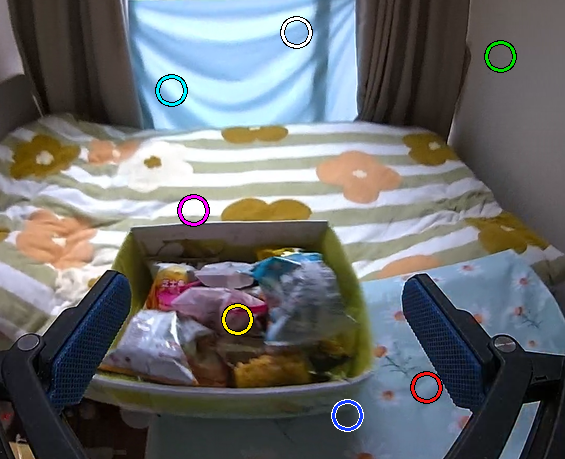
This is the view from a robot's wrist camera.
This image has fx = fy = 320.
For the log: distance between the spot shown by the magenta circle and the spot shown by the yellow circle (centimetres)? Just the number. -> 67
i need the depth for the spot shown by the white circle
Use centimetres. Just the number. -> 128
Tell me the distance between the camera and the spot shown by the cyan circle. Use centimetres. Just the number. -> 144
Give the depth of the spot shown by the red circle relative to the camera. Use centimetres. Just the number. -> 40
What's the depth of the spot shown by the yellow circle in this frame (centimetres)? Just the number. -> 37
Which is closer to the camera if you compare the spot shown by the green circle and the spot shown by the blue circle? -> spot shown by the blue circle
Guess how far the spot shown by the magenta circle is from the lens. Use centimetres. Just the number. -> 98
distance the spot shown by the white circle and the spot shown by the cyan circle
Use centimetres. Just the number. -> 69
